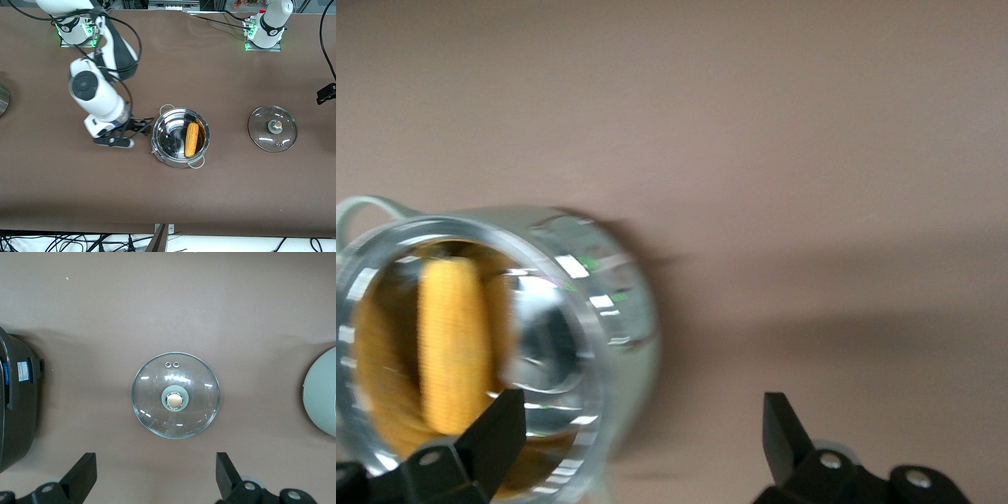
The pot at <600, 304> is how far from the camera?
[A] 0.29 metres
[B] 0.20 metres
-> A
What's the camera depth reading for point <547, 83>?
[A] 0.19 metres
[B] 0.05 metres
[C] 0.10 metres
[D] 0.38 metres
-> D
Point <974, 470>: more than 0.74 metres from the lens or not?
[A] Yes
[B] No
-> B
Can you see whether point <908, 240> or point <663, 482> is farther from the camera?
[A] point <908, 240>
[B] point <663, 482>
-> B
